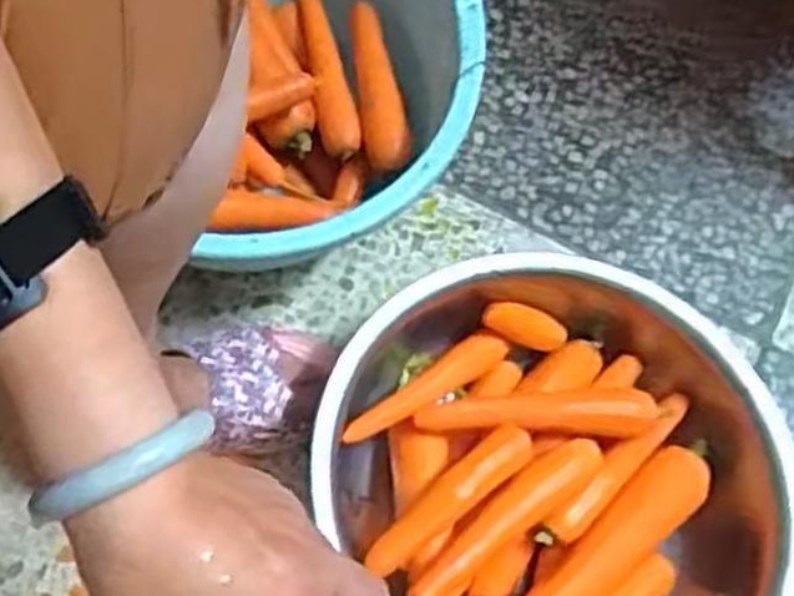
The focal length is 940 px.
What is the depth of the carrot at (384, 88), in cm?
81.1
